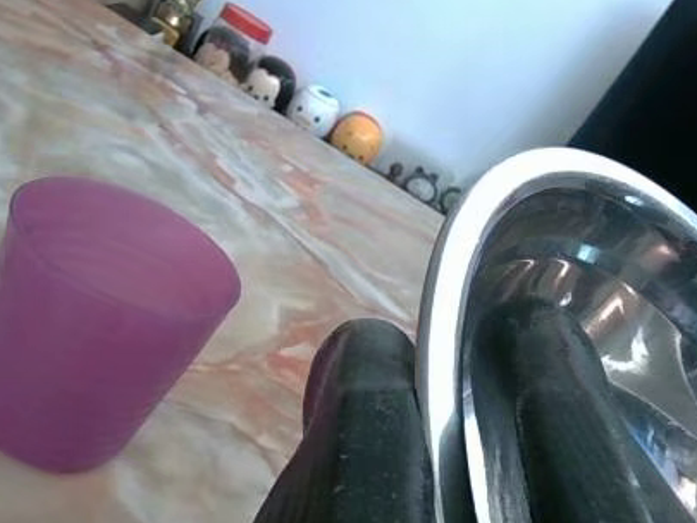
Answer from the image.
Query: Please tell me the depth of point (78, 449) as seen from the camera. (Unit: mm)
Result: 239 millimetres
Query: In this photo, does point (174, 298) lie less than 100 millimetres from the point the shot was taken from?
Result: Nope
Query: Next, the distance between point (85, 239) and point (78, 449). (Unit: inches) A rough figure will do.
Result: 3 inches
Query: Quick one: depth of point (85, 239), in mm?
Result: 229 millimetres
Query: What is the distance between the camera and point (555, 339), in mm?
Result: 84 millimetres
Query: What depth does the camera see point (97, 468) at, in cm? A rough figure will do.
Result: 25 centimetres
